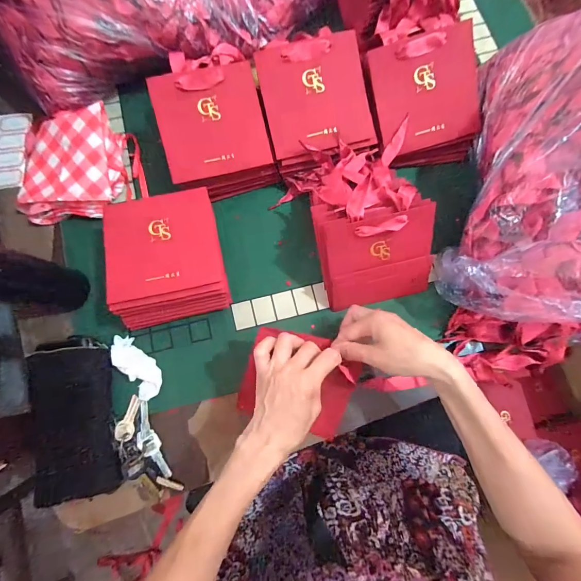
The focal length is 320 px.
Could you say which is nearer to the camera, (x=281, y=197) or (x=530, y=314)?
(x=530, y=314)

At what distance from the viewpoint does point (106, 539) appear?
34.28 inches

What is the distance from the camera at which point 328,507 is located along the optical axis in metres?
0.442

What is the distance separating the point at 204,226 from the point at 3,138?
1.366ft

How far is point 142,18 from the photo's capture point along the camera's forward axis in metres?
0.439

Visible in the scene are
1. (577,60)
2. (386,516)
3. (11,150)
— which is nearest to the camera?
(577,60)

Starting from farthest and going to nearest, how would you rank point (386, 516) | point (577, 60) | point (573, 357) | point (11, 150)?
1. point (573, 357)
2. point (11, 150)
3. point (386, 516)
4. point (577, 60)

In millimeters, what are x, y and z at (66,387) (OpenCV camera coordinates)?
(-323, 140, 462)

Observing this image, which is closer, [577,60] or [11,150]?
[577,60]

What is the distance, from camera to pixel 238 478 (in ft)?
1.022

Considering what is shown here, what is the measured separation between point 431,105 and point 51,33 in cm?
52.4

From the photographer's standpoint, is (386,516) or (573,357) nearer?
(386,516)

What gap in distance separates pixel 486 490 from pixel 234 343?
0.340 metres

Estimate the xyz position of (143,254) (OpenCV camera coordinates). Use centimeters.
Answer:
(-18.5, -4.6, 40.4)

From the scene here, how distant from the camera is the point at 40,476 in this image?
0.412 metres

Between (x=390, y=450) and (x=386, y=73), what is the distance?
55.5cm

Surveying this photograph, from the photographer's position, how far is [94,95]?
504 mm

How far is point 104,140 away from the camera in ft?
1.544

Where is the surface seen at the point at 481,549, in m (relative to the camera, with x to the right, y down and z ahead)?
(0.286, 0.387, 0.478)

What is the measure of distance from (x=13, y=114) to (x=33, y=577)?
101.2 cm

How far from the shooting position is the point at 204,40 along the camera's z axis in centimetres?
49.2

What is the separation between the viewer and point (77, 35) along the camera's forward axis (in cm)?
43.3

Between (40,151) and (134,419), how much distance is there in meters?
0.422
